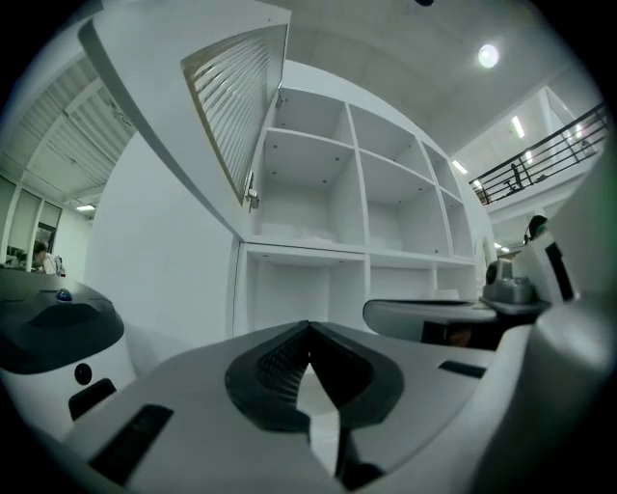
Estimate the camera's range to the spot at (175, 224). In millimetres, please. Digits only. 485
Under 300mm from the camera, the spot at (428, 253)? Nope
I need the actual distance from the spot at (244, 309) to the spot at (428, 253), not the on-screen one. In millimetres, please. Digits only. 686
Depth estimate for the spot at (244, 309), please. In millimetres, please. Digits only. 272
